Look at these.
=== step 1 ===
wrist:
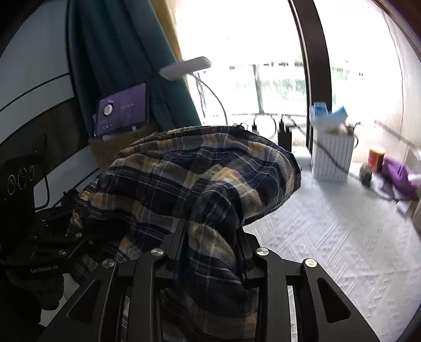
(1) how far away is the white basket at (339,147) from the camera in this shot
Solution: 25.4 cm.
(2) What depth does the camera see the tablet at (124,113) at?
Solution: 48.5 cm.
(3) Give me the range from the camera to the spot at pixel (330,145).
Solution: 26.6 cm.
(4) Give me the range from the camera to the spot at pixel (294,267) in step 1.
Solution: 6.4 cm.
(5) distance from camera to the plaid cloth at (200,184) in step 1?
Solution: 10.7 cm.
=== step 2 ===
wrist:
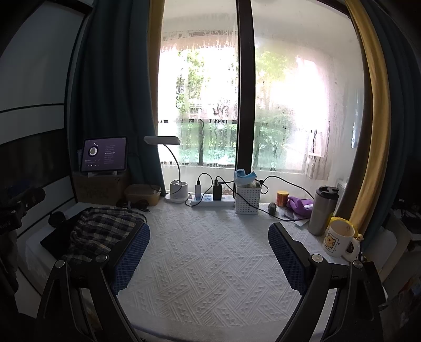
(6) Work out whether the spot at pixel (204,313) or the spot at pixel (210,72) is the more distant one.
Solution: The spot at pixel (210,72).
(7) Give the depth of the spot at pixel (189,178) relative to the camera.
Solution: 81.3 cm.
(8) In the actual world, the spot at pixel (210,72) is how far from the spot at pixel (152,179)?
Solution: 57.9 cm.
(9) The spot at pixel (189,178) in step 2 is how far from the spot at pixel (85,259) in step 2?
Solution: 60.6 cm.
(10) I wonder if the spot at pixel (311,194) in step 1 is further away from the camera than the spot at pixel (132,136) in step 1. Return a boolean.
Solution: False
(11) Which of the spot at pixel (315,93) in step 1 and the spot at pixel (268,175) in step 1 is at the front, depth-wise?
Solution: The spot at pixel (268,175) in step 1.
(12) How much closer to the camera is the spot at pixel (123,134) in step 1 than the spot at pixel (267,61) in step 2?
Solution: 9.7 cm.
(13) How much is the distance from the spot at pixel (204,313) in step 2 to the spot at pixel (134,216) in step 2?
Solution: 38.1 cm.
